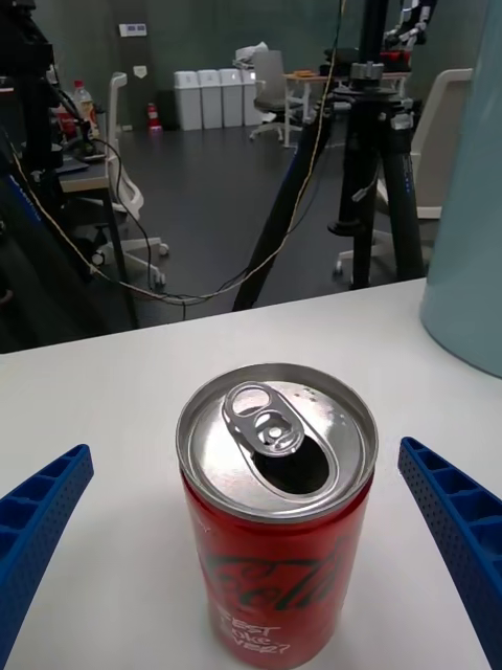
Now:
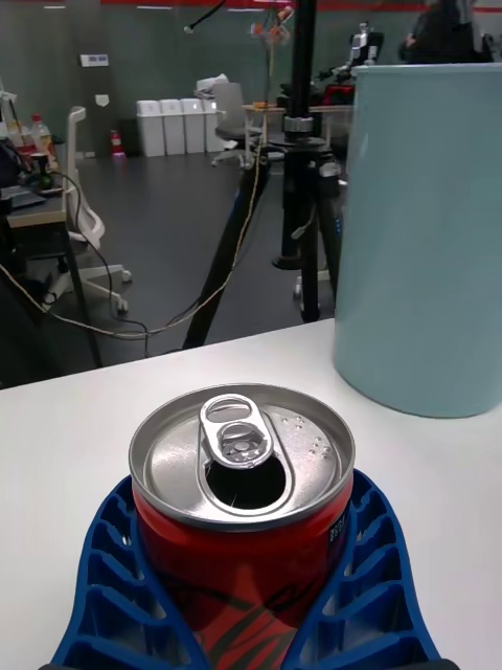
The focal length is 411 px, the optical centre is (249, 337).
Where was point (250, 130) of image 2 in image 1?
[290, 101]
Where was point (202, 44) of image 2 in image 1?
[242, 10]
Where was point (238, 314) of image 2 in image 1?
[277, 290]
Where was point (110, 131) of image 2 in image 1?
[147, 104]
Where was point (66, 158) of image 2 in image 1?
[107, 126]
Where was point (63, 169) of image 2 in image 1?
[104, 137]
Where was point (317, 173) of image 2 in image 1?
[388, 125]
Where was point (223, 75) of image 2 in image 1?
[263, 44]
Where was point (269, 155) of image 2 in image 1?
[335, 105]
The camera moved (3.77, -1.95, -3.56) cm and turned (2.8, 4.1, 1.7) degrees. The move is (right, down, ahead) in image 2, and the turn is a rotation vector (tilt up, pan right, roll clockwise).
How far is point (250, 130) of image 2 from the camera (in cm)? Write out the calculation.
Match in image 1: (290, 101)
Lens distortion: small
Corrected for the turn = (290, 101) rotated by (-2.8, -4.1, -1.7) degrees = (253, 127)
Disparity in x = 253 - 250 = 3 px, too small to triangulate
Depth by eye ≈ 476.8 cm
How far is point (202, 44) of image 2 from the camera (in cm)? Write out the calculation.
Match in image 1: (242, 10)
Lens distortion: small
Corrected for the turn = (242, 10) rotated by (-2.8, -4.1, -1.7) degrees = (204, 41)
Disparity in y = 41 - 44 = -3 px, too small to triangulate
Depth by eye ≈ 555.3 cm
